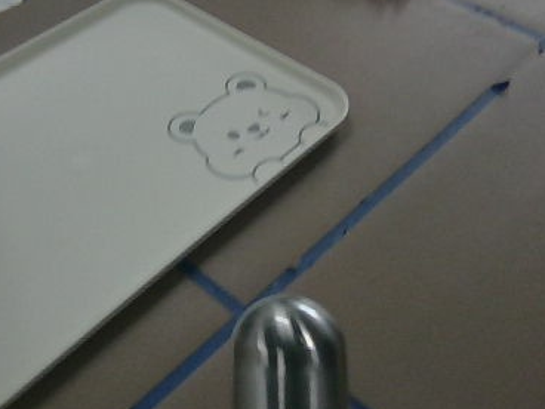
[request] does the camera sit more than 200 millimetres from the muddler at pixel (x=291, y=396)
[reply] no
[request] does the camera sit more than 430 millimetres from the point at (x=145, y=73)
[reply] yes
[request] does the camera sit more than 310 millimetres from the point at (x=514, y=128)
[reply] yes
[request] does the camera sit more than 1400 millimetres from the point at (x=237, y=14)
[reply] no
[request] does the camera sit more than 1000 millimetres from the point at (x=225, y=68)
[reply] no
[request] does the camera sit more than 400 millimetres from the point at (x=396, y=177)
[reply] yes
